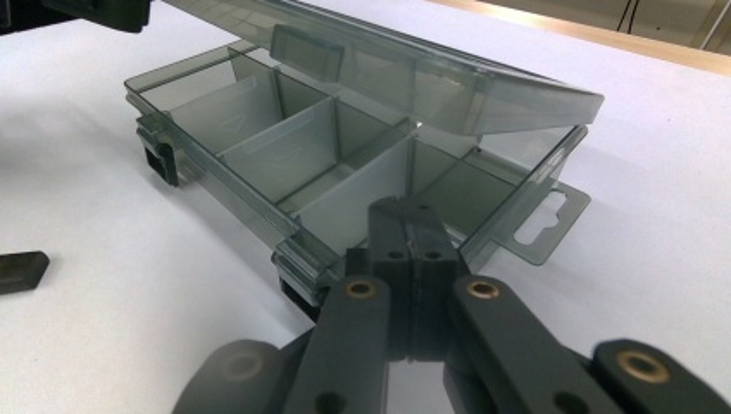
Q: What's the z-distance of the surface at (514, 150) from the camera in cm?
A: Approx. 19.9 cm
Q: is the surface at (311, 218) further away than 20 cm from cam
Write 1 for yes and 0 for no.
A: 0
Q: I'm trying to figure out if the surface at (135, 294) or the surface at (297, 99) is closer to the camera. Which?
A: The surface at (135, 294)
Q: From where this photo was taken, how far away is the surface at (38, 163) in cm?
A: Approx. 21.9 cm
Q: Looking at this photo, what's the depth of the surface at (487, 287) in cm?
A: Approx. 6.9 cm
